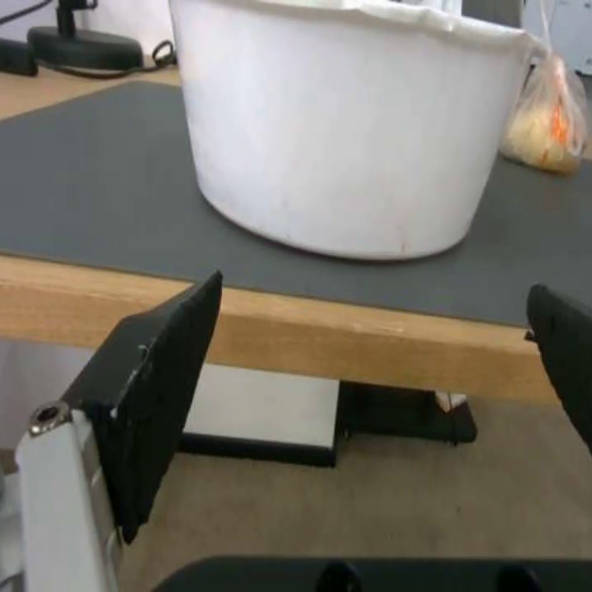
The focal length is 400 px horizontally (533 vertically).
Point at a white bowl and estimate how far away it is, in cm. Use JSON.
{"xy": [344, 122], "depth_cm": 17.3}
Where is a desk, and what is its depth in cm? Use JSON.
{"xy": [317, 338], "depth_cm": 17.7}
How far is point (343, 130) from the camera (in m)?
0.174
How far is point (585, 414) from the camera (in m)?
0.100
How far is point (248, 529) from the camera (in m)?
0.965
